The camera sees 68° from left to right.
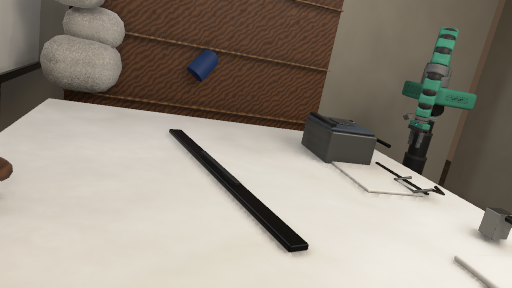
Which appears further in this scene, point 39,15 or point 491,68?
point 491,68

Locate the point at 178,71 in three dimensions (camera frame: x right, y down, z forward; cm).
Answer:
(-45.8, -42.9, 222.9)

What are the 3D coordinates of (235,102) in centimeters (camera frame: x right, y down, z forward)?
(-12.9, -26.1, 237.2)

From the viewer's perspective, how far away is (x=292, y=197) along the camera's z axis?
113.5 cm

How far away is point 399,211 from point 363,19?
225.9 centimetres

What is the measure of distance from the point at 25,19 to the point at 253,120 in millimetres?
1387

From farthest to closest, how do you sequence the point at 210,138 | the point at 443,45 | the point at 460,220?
the point at 443,45, the point at 210,138, the point at 460,220

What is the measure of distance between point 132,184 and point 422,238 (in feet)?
2.617

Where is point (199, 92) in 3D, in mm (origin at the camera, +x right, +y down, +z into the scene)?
(-344, -314, 2297)

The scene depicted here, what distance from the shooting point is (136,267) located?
0.672 m

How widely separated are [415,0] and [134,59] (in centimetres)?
233.8

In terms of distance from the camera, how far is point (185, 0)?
6.972 feet

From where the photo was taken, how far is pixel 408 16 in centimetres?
313.9

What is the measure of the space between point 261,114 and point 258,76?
246mm

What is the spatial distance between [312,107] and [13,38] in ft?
5.680

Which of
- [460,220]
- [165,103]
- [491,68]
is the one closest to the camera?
[460,220]

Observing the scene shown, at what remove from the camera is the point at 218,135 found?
1684 millimetres

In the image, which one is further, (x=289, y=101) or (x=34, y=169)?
(x=289, y=101)

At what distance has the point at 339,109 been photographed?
10.600 feet

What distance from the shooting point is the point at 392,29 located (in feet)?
10.292

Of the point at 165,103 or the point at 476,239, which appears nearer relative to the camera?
the point at 476,239

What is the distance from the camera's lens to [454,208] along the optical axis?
1323 millimetres

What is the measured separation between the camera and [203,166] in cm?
123.8
